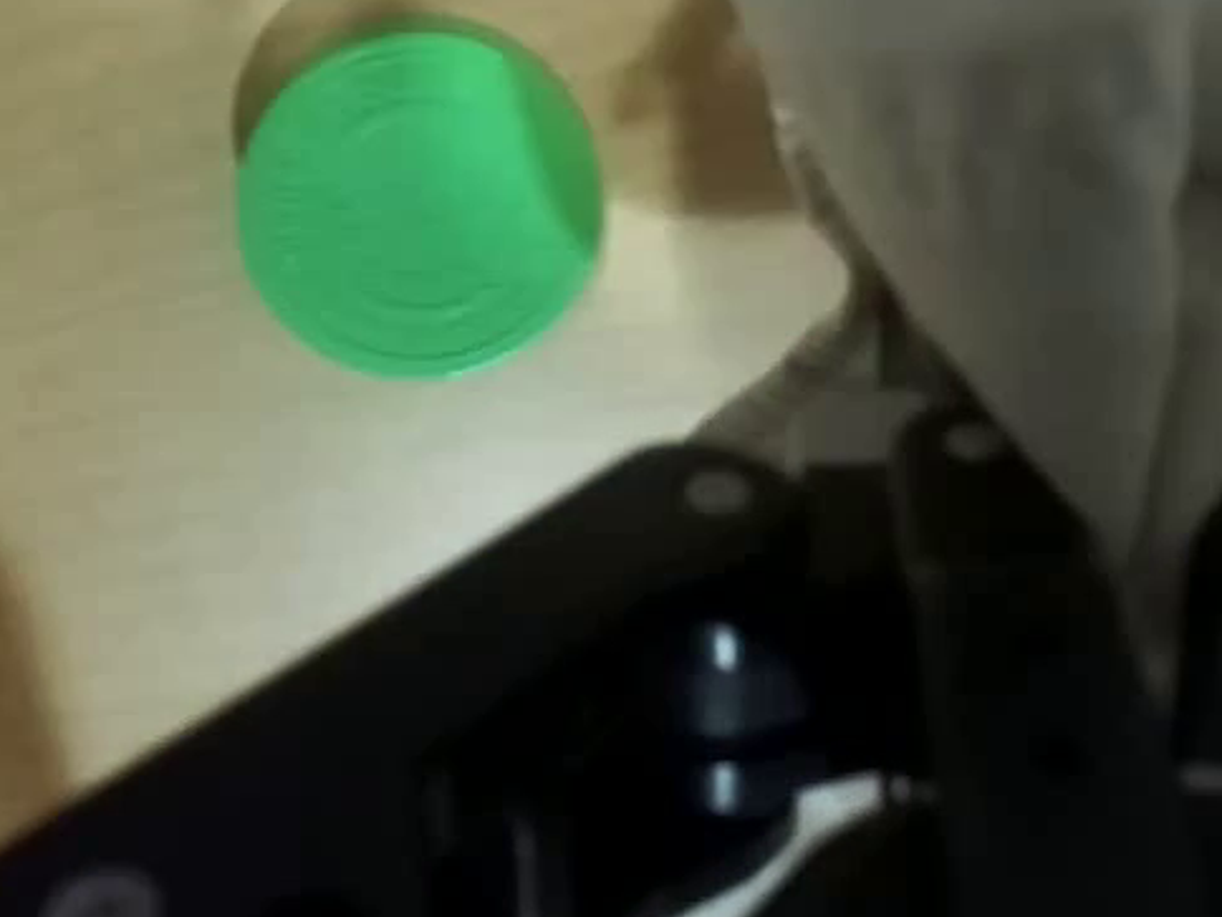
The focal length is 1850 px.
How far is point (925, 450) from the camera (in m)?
0.127
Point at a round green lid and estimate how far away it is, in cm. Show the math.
Location: (422, 205)
Edge pixels: (238, 202), (602, 202)
Size in pixels = 602 - 238 = 364 px
Physical size ≈ 6.8 cm
Distance from the camera = focal length · physical size / size in pixels = 1850 · 6.8 / 364 = 34.6 cm
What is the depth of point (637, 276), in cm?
37.9
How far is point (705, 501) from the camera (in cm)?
12.0
